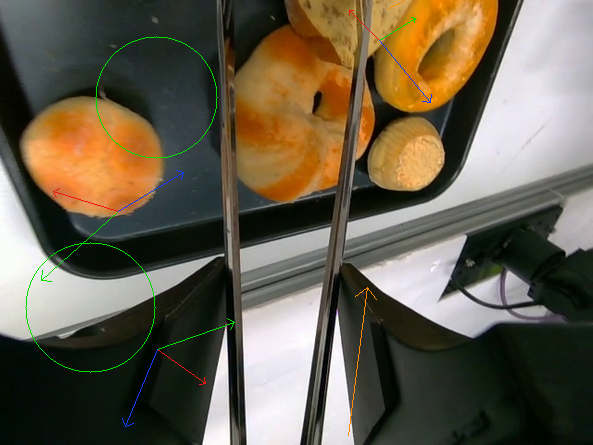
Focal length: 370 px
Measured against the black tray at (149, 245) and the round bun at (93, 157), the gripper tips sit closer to the round bun.
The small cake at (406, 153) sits 174 millimetres from the gripper's fingertips.
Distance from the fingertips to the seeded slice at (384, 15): 158 millimetres.
